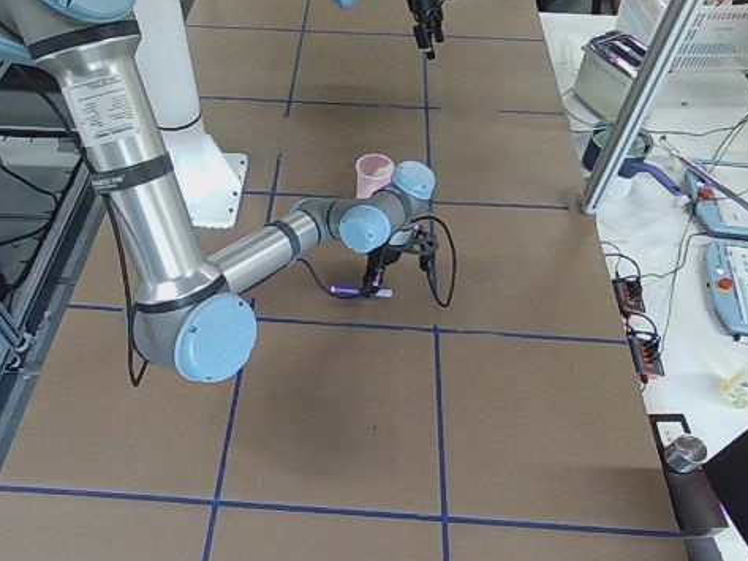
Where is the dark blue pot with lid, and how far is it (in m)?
(634, 163), 1.629 m
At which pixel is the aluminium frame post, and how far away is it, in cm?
(650, 87), 115.4 cm
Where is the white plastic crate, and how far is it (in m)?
(744, 18), 1.846 m
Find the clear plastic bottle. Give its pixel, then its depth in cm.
(737, 391), 122.3 cm
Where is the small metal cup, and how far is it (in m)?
(685, 454), 1.088 m
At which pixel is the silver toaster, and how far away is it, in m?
(611, 62), 1.741 m
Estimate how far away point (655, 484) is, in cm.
104.2
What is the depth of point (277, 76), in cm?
178.8
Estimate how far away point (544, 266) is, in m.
1.34
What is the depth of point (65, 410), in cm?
112.4
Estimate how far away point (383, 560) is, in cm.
96.7
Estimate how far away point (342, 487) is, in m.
1.04
